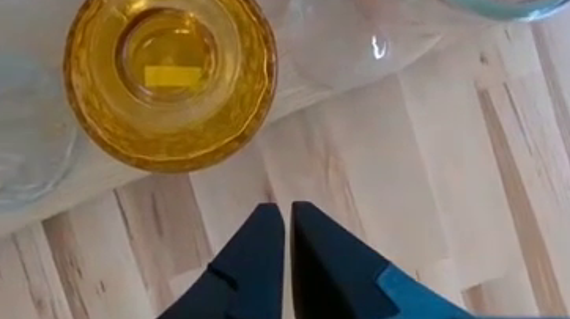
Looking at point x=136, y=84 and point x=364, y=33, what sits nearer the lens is point x=136, y=84.
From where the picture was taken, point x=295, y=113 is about 30 cm away.
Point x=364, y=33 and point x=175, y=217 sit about 14 cm from each other.
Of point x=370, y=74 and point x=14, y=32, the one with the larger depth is point x=370, y=74.
